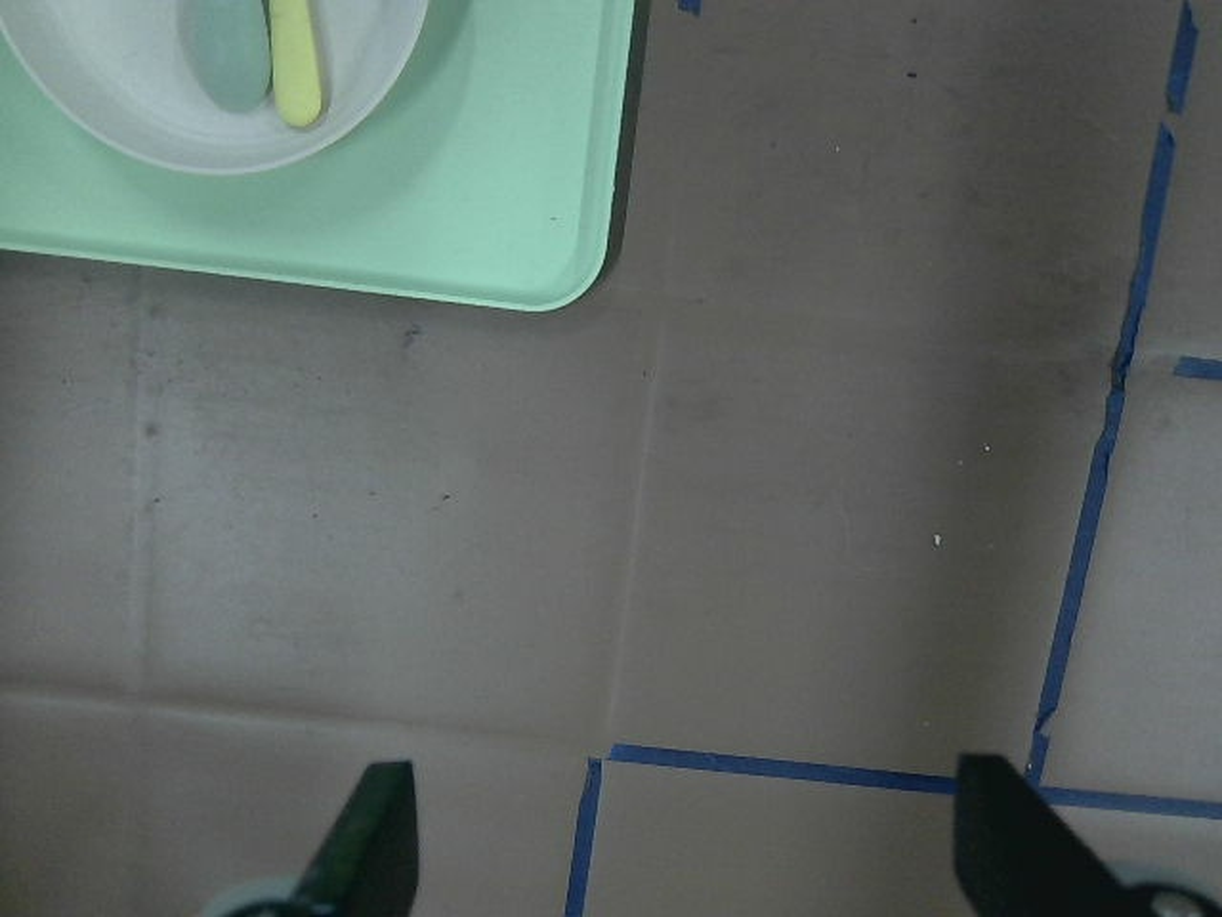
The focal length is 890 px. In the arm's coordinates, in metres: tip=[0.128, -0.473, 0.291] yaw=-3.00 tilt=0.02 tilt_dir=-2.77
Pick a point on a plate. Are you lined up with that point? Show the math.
Plate: at (107, 58)
Where the gripper would land: (631, 510)
Gap right in the image: about -0.241 m
Gap up in the image: about 0.224 m
Image right, in the arm's axes = (cos(yaw), sin(yaw)) = (cos(-3.00), sin(-3.00)) = (-0.990, -0.141)
Image up, in the arm's axes = (-sin(yaw), cos(yaw)) = (0.141, -0.990)
Move = gap right * image right + gap up * image up = -0.241 * (-0.990, -0.141) + 0.224 * (0.141, -0.990) = (0.270, -0.188) m
Target = tip + move = (0.128, -0.473) + (0.270, -0.188) = (0.398, -0.661) m
Distance to move = sqrt(0.270^2 + (-0.188)^2) = 0.329 m
Lined up (within 0.02 m)? 0.329 >= 0.02, so no
